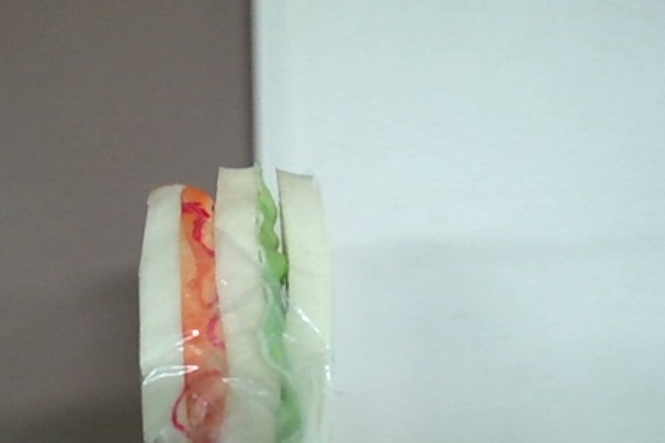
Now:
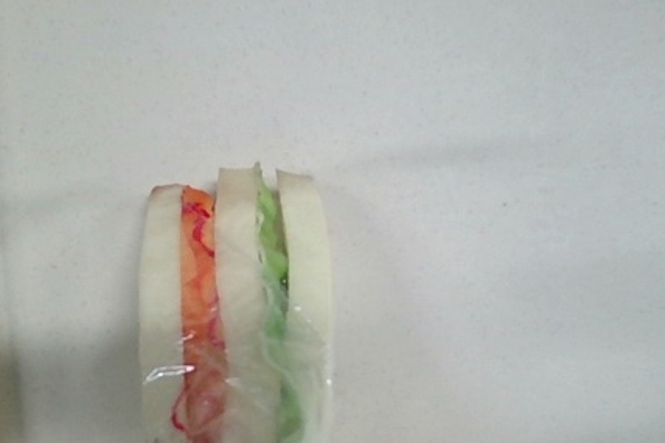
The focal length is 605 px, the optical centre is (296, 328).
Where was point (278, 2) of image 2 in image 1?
[472, 85]
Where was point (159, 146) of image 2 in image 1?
[390, 177]
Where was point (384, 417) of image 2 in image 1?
[535, 369]
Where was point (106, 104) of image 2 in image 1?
[357, 149]
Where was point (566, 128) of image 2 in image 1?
[663, 171]
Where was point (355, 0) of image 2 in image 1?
[522, 85]
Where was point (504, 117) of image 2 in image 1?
[620, 163]
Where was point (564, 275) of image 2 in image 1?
[662, 273]
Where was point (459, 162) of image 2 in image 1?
[589, 193]
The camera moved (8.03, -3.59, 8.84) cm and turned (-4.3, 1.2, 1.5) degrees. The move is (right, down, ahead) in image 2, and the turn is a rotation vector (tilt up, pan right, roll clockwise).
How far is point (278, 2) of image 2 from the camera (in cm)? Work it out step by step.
Same point in image 1: (472, 85)
Lens distortion: small
Without the rotation = (472, 85) rotated by (4.3, -1.2, -1.5) degrees = (457, 28)
Shift in x = 457 - 278 = 179 px
Pixels from centre = 457 - 296 = 161 px
Depth = (focal length · move right - pixels from centre · move ahead) / shift = (605 · 8.03 - 161 · 8.84) / 179 = (4858.15 - 1423.24) / 179 = 3434.91 / 179 = 19.2 cm
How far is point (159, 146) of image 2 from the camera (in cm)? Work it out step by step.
Same point in image 1: (390, 177)
Lens distortion: small
Without the rotation = (390, 177) rotated by (4.3, -1.2, -1.5) degrees = (374, 126)
Shift in x = 374 - 159 = 215 px
Pixels from centre = 374 - 296 = 78 px
Depth = (focal length · move right - pixels from centre · move ahead) / shift = (605 · 8.03 - 78 · 8.84) / 215 = (4858.15 - 689.52) / 215 = 4168.63 / 215 = 19.4 cm
